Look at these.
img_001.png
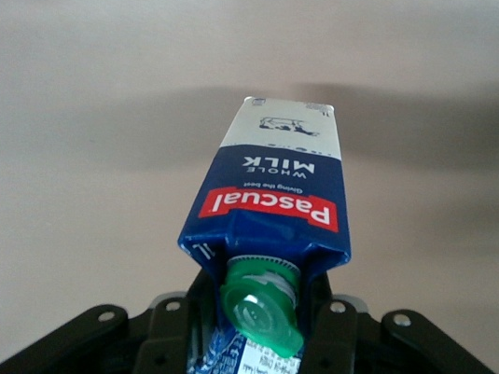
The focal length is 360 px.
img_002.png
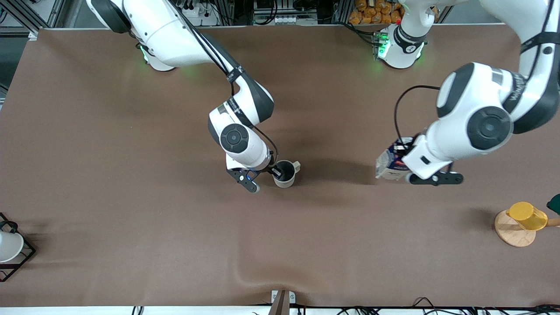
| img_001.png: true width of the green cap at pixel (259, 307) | 2.8 centimetres |
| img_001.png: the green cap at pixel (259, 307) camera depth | 12.9 centimetres |
